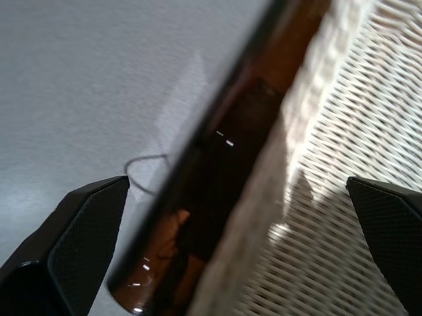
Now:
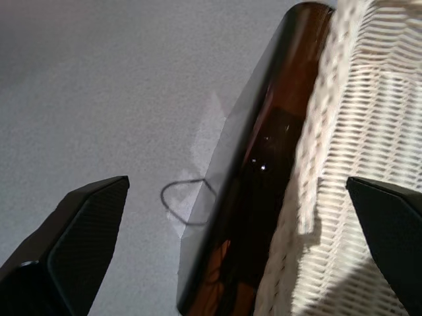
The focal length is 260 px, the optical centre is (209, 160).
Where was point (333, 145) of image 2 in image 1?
[322, 119]
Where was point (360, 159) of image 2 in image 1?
[349, 140]
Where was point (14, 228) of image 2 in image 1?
out of view
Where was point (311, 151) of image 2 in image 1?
[302, 111]
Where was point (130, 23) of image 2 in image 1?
out of view
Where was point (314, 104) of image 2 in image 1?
[316, 52]
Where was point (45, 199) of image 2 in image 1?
out of view
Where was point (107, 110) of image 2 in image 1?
[73, 49]
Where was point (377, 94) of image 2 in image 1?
[382, 68]
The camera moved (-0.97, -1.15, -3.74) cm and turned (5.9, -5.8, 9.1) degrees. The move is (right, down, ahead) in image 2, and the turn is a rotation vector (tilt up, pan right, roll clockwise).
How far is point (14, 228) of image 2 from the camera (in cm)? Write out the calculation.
Same point in image 1: out of view, so can't triangulate
Estimated depth ~ 55.4 cm
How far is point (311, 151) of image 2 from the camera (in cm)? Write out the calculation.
Same point in image 1: (302, 111)
Lens distortion: small
Without the rotation = (302, 111) rotated by (-5.9, 5.8, -9.1) degrees = (324, 120)
Disparity in y = 120 - 151 = -31 px
Pixels from centre = 120 - 160 = -40 px
Depth = (focal length * move down - pixels from centre * move ahead) / disparity = (260 * (-1.15) - (-40) * (-3.74)) / (-31) = (-299 - 149.6) / (-31) = -448.6 / (-31) = 14.5 cm
